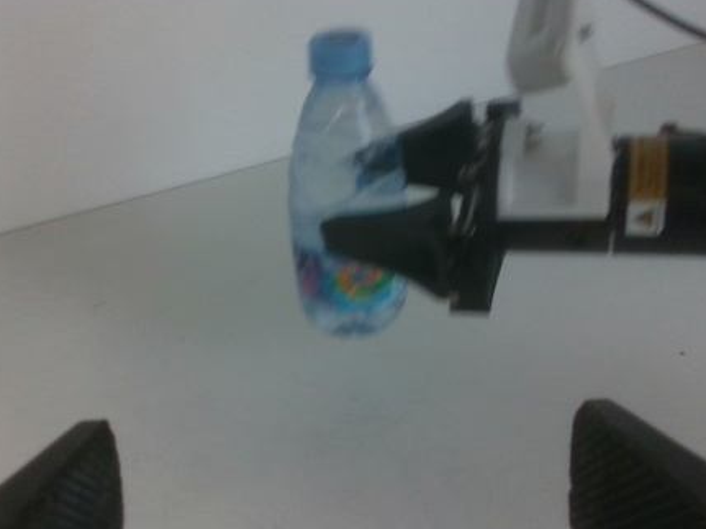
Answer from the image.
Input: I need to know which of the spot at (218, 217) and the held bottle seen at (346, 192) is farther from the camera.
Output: spot at (218, 217)
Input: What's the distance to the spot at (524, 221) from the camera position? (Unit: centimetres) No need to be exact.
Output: 35
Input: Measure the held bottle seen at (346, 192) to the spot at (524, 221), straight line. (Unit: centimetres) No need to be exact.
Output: 9
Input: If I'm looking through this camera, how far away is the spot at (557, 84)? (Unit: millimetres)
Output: 317
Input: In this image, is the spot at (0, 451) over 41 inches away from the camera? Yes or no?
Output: No
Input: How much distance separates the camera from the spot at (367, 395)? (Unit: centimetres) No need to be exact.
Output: 49
